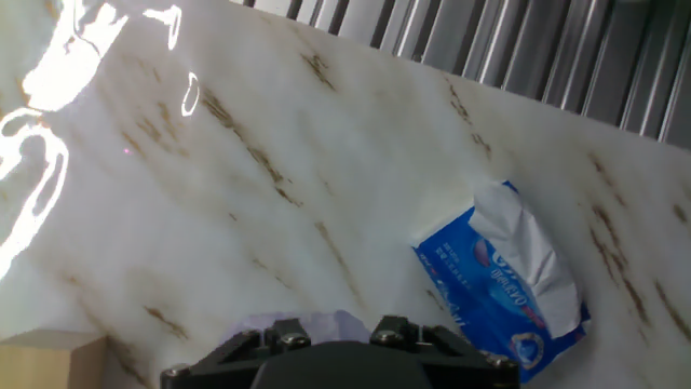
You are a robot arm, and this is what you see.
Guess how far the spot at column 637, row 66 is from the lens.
45.8cm or so.
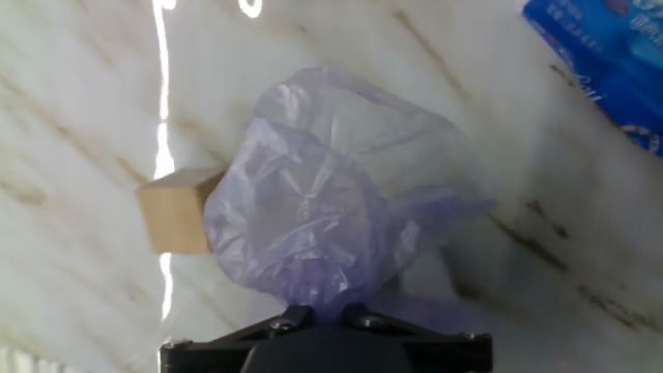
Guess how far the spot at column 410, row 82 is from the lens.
35.3cm or so.
